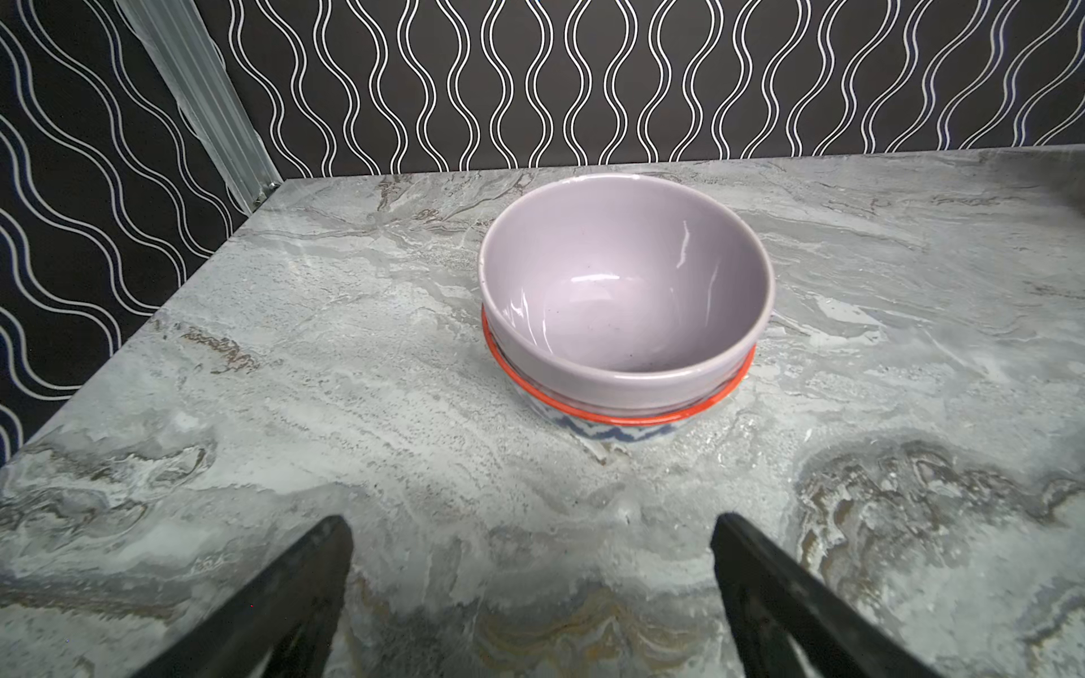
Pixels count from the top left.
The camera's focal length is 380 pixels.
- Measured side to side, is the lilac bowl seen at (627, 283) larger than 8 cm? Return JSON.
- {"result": true}
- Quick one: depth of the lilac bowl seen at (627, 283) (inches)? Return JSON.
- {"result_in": 8.0}
